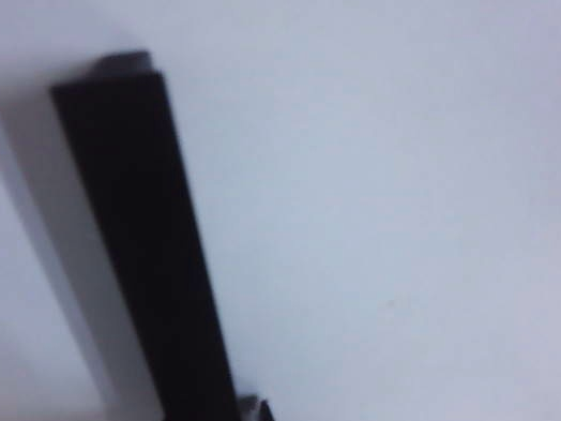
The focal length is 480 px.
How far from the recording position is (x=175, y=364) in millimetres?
94

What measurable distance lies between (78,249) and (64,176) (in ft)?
0.047

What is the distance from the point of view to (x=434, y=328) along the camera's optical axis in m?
0.109

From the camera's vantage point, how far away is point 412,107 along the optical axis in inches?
3.40

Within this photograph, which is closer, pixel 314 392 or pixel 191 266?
pixel 191 266

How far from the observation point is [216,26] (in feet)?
0.248

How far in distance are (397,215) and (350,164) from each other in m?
0.015

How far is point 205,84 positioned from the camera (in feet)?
0.260

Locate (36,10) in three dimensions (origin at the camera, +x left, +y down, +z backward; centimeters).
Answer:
(3.6, -2.9, -7.1)

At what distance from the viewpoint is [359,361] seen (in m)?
0.111

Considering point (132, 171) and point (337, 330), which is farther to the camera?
point (337, 330)

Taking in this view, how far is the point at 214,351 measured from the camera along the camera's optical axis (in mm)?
93

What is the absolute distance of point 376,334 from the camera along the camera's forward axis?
10.8 centimetres

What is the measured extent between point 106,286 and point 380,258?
54mm

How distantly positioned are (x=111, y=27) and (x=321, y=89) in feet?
0.112

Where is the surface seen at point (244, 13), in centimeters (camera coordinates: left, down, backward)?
(0.6, -3.0, -7.6)

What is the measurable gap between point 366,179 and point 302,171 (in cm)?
1.2

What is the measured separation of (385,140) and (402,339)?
47 mm

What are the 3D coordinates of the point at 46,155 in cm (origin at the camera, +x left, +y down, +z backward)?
(3.9, -0.9, -8.0)

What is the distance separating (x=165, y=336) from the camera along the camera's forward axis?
0.303 feet

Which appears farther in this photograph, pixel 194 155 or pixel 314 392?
pixel 314 392
